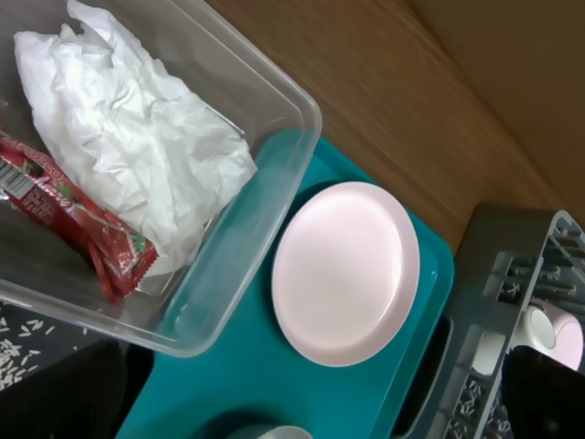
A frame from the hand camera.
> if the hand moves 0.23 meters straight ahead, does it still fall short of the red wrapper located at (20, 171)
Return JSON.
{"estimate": false}
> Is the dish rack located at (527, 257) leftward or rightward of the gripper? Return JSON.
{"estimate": "right"}
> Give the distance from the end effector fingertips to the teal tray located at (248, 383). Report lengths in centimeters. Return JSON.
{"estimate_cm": 30.6}
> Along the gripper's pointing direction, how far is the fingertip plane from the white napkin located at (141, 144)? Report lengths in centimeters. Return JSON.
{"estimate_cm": 19.9}
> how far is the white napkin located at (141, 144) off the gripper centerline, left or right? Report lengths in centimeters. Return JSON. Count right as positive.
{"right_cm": -12.1}
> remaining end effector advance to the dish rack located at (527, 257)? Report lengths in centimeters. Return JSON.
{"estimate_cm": 31.8}
